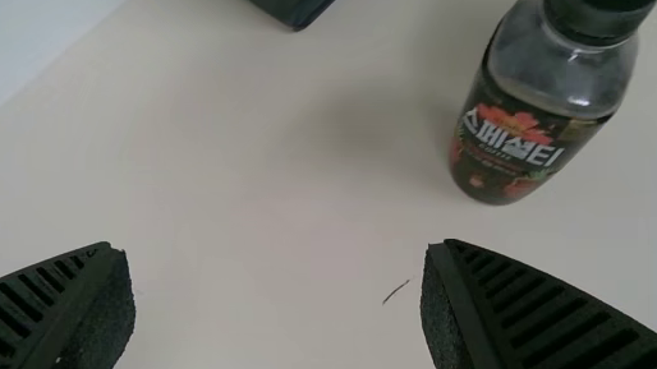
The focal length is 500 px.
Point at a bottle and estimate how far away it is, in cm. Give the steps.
Location: (533, 104)
Endpoints: (487, 48), (621, 100)
Apparent size = √((621 - 487)² + (100 - 48)²) = 144 px
Real size ≈ 6.5 cm
Distance from the camera = focal length × real size / apparent size = 500 × 6.5 / 144 = 22.6 cm
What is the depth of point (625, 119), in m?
0.353
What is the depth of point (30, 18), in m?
0.355
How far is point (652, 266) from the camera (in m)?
0.315
